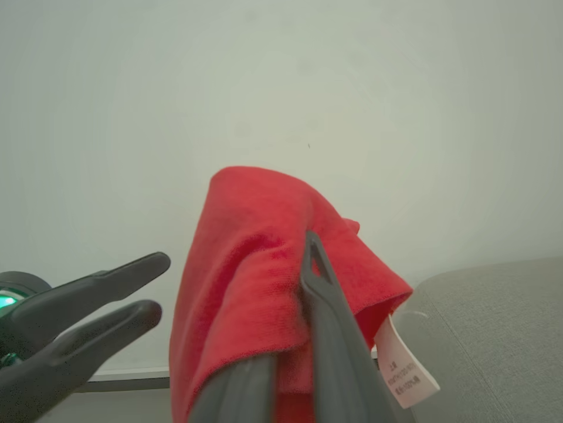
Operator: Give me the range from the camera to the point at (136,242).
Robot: Its depth is about 651 mm.
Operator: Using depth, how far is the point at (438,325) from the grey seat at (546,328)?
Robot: roughly 131 mm
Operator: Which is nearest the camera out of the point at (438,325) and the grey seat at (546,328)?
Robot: The grey seat at (546,328) is in front.
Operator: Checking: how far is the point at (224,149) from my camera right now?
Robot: 581 mm.
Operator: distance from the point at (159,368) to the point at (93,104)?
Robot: I'd say 626 mm.
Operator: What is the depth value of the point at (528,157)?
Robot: About 530 mm.
